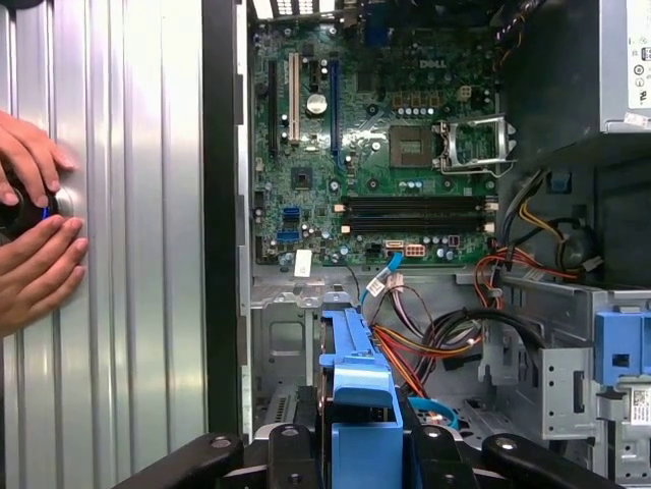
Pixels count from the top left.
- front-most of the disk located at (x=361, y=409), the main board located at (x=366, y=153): disk
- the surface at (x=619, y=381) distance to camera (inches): 10.1
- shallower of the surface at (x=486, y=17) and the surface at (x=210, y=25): surface at (x=210, y=25)
